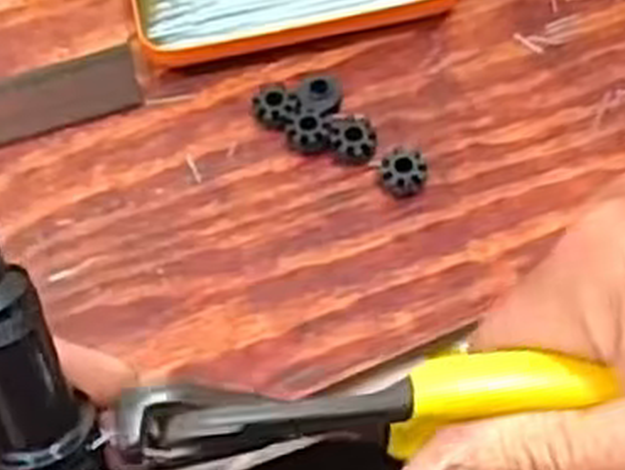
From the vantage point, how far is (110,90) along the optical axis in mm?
501

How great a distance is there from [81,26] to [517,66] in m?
0.199

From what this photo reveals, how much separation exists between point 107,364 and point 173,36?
0.938 ft

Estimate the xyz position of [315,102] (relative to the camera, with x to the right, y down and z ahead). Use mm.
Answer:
(1, -56, 485)

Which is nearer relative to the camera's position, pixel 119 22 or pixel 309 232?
pixel 309 232

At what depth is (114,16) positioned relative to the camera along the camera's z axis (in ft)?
1.742

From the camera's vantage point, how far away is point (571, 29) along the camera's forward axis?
511 millimetres

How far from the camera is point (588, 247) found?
0.727ft

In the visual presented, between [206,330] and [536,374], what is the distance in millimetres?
228

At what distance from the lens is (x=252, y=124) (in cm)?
49.0

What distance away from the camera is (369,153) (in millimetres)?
475

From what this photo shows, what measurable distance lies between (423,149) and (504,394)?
0.259 m

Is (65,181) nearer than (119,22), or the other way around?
(65,181)

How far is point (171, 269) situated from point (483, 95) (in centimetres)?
15.5

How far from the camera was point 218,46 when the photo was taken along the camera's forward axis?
50.8 centimetres

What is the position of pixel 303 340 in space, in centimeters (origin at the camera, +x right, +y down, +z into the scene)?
(-0.4, 4.1, 44.1)

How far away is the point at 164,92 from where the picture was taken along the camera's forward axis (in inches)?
19.85

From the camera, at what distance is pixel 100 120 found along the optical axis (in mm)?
496

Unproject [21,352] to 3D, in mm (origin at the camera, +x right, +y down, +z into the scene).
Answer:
(-57, 23, 226)

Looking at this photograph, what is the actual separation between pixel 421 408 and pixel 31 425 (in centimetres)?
7.9

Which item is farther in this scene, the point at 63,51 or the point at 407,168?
the point at 63,51
